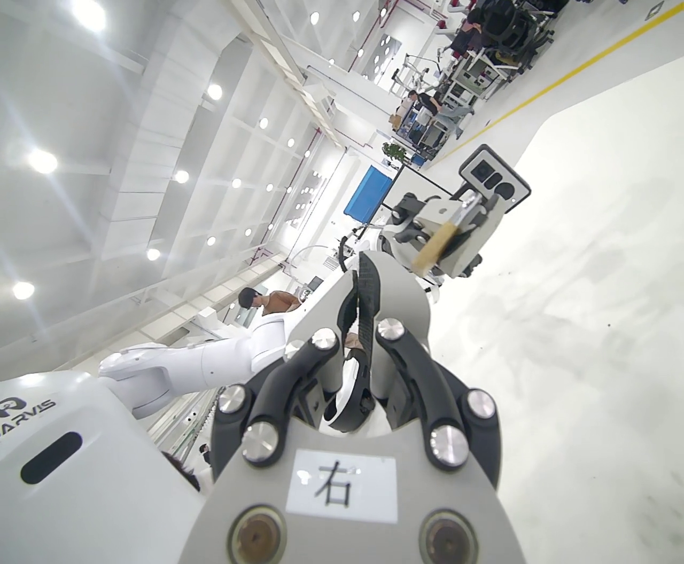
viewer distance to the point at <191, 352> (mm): 490
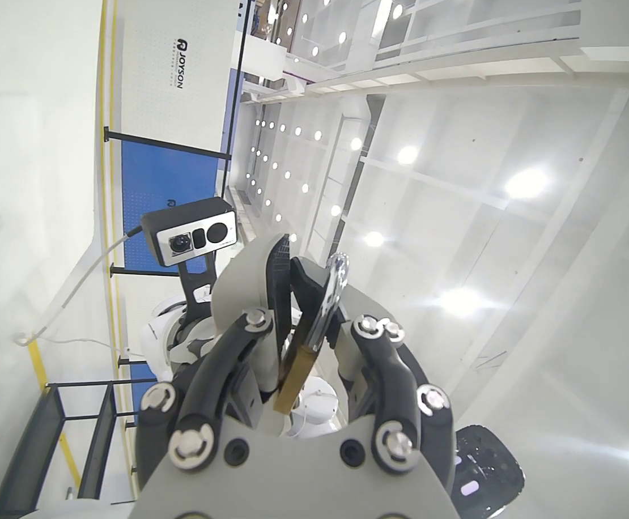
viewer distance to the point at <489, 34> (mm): 3907
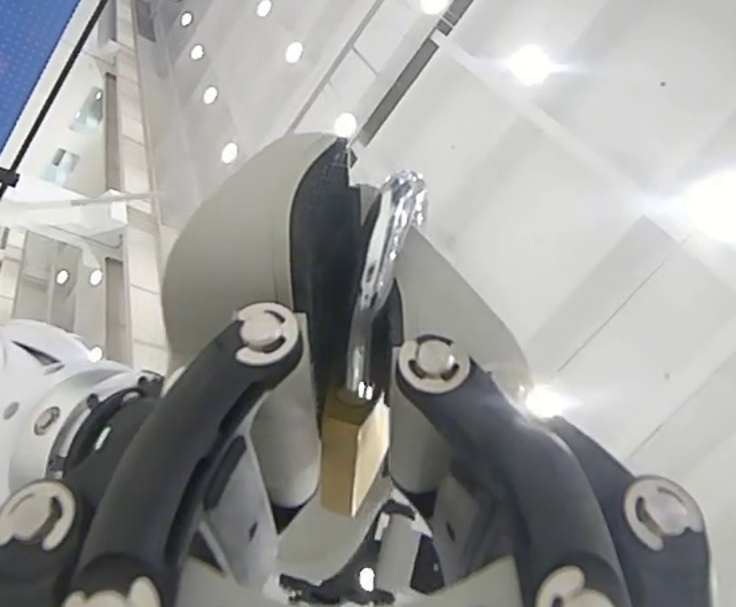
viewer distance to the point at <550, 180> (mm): 5633
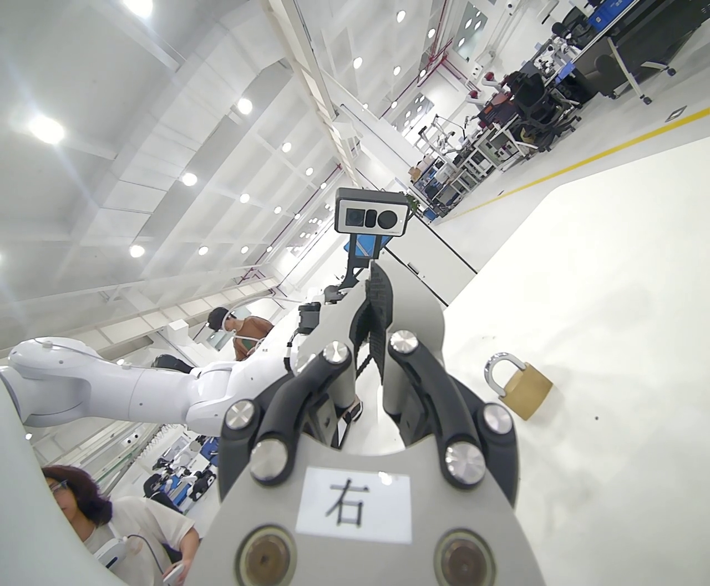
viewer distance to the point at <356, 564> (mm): 42
